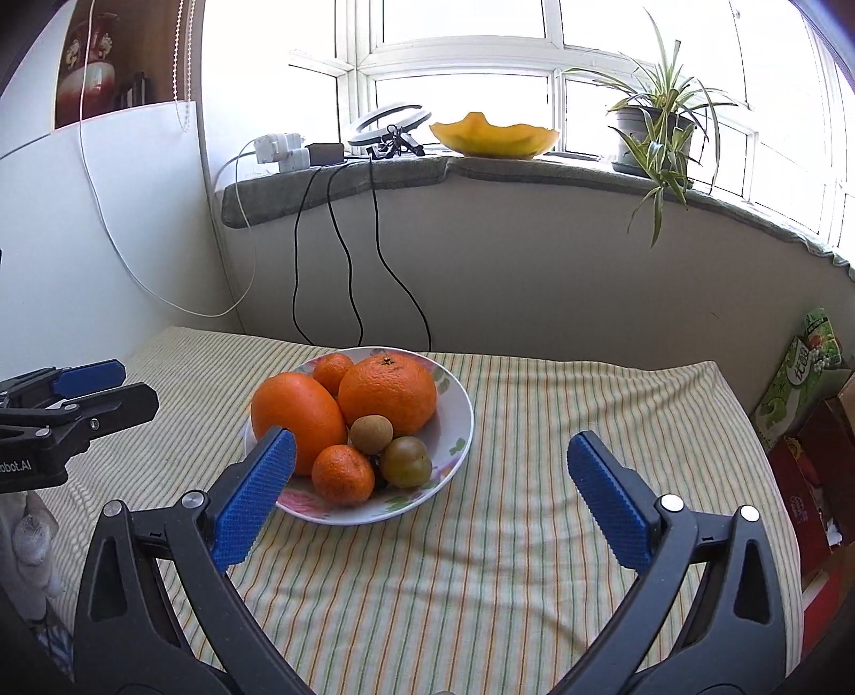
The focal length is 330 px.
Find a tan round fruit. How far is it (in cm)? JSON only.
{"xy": [372, 430], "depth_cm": 19.2}
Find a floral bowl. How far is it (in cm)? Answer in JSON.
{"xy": [447, 435], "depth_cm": 23.0}
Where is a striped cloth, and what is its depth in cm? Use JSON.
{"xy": [485, 589], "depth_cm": 14.8}
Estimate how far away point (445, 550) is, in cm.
17.3
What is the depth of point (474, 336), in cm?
51.7
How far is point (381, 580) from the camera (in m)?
0.155
